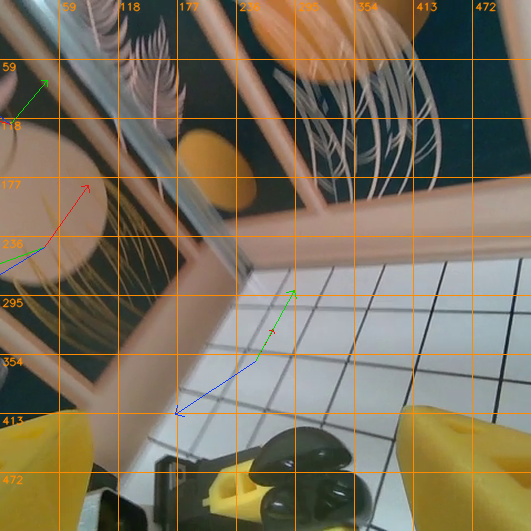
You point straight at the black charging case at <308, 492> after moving 30 mm to the right and 100 mm down.
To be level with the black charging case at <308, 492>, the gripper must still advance 59 mm.
